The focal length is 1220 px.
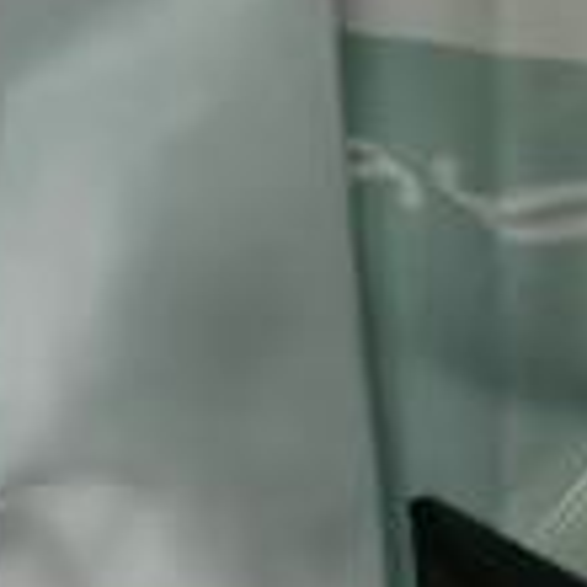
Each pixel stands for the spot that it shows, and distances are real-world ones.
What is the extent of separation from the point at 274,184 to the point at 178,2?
0.031 meters

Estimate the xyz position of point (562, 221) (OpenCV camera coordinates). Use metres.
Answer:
(0.035, -0.009, 0.162)

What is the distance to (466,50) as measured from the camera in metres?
0.159

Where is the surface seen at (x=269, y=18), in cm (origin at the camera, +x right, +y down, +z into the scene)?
(-0.4, -4.0, 17.6)

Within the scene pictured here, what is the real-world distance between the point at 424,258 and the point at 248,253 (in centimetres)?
3.0

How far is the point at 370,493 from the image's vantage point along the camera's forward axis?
0.206 m

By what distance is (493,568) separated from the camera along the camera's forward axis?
0.168 metres

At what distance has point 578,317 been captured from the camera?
16.7cm

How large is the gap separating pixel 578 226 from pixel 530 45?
2.4cm

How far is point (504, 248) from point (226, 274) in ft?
0.158

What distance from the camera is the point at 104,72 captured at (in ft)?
0.643

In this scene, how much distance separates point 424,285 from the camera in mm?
182

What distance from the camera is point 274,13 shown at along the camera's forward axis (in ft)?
0.575

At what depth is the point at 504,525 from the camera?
19.4 centimetres

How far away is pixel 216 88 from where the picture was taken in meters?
0.185

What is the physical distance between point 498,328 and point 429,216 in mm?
19

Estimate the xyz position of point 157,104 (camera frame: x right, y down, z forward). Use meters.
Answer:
(-0.021, -0.030, 0.191)
